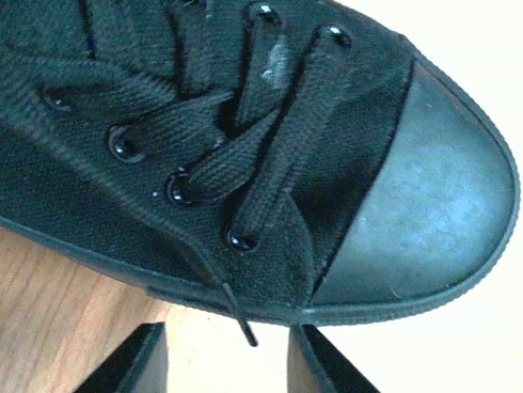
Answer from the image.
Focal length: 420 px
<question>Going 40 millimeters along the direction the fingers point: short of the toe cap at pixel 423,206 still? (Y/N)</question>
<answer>N</answer>
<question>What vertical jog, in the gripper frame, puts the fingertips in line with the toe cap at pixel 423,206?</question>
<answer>28 millimeters up</answer>
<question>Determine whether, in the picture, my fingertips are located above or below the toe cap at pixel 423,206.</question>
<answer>below</answer>
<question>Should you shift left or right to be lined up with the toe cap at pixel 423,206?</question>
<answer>right</answer>
